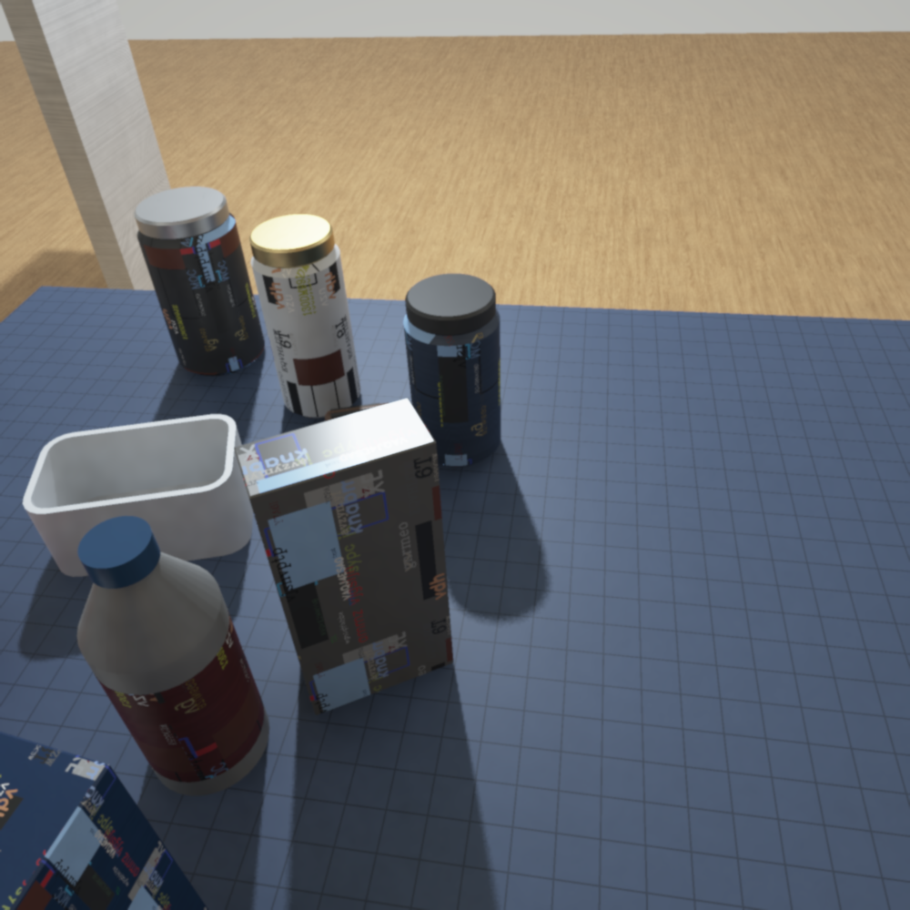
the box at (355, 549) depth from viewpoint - 37 cm
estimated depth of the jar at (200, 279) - 64 cm
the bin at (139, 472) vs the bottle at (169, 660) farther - the bin
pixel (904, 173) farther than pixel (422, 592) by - 227 cm
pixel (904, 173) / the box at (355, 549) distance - 298 cm
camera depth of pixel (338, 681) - 43 cm
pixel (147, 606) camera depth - 33 cm
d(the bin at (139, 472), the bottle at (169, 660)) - 27 cm
